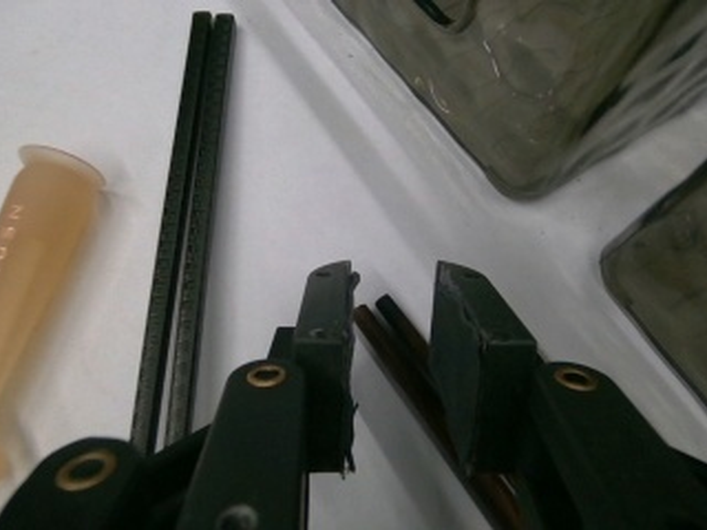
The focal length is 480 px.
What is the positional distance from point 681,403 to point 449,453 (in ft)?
0.184

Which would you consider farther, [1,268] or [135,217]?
[135,217]

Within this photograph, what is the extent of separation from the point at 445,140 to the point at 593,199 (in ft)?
0.142

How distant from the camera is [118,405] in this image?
11.2 centimetres

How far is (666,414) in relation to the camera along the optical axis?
0.363 feet

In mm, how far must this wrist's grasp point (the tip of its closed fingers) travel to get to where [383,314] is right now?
7

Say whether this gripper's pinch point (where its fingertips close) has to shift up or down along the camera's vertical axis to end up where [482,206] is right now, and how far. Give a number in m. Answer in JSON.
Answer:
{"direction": "up", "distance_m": 0.022}

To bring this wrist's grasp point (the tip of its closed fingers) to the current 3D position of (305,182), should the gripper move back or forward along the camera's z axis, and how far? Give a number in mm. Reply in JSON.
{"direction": "forward", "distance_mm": 21}

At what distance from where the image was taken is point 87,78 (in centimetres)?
15.1

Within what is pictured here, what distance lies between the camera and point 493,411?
0.070 metres

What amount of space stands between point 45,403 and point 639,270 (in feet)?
0.461

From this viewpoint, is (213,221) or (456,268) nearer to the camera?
(456,268)

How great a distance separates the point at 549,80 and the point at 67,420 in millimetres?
130

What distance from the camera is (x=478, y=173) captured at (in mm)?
134

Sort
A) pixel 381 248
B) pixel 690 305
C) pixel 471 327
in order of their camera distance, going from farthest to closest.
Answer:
pixel 381 248, pixel 690 305, pixel 471 327

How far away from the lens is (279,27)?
157 millimetres

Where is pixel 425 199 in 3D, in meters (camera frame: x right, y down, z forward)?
(0.019, -0.018, 0.131)

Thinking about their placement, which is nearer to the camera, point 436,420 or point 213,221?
point 436,420

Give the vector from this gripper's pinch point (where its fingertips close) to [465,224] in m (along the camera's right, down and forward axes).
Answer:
(0.023, -0.017, 0.015)

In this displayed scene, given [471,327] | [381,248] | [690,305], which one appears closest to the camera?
[471,327]

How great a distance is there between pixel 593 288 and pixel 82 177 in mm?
134

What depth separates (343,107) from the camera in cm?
14.4

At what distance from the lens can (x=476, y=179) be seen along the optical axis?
133 millimetres

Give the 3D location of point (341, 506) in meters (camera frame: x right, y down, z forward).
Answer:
(-0.003, 0.052, 0.102)

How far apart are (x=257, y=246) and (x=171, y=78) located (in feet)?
0.220

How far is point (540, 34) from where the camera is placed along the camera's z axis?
9.2 cm

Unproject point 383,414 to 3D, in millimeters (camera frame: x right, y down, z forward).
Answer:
(7, 34, 110)
